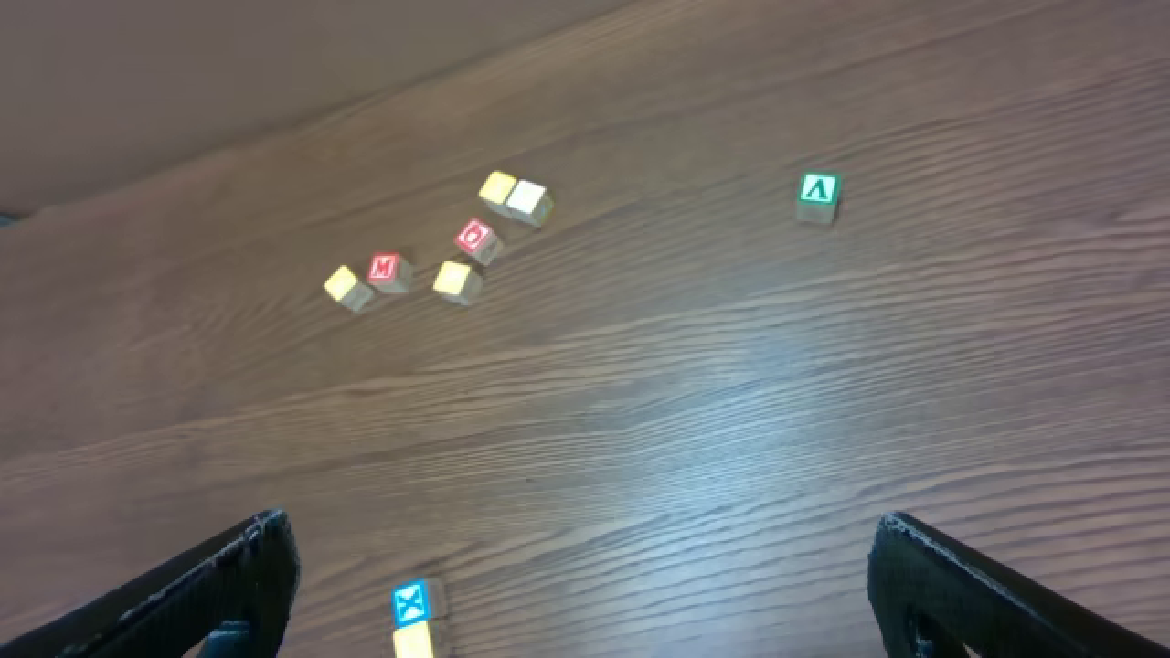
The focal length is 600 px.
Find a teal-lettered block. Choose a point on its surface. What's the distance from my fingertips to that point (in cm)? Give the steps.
Where the fingertips would meet: at (578, 544), depth ≈ 9.5 cm
Teal-lettered block: at (818, 198), depth ≈ 47.4 cm
Forward = object depth − fingertip depth = 47.4 − 9.5 = 37.9 cm
Right of the fingertips ≈ 19.1 cm
Down from the fingertips ≈ -13.7 cm
Distance = √(forward² + right² + down²) = √(37.9² + 19.1² + (-13.7)²) = 44.6 cm
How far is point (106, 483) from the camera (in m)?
0.64
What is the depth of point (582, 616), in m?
0.45
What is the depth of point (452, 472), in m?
0.52
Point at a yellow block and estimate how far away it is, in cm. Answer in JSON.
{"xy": [342, 280], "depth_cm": 59.5}
